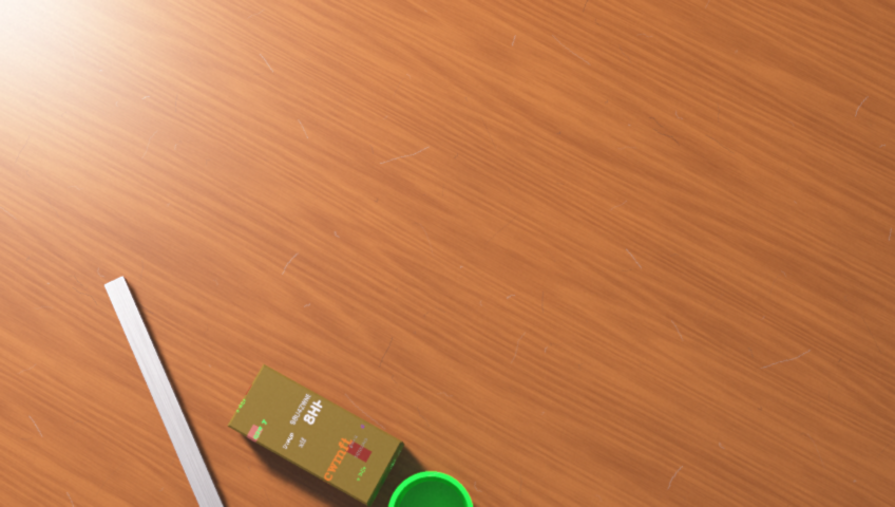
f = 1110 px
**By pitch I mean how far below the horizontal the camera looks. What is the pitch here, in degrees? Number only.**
77

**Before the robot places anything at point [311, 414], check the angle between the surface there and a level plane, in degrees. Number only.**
0

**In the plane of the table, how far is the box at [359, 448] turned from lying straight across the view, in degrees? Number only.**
29

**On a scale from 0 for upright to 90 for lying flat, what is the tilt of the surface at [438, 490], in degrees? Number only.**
90

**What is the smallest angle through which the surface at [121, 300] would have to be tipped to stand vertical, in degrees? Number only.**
90

